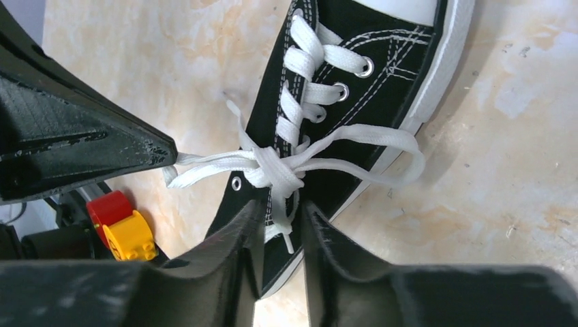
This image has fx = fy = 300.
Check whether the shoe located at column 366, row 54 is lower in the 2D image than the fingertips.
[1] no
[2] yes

[1] no

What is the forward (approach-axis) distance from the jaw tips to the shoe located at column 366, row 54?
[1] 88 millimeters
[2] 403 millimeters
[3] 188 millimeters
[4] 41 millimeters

[4] 41 millimeters

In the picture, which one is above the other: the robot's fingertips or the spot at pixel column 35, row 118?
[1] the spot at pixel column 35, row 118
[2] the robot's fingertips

[1] the spot at pixel column 35, row 118

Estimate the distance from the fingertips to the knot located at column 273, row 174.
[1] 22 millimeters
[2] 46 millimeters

[1] 22 millimeters

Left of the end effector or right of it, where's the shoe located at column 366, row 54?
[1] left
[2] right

[2] right

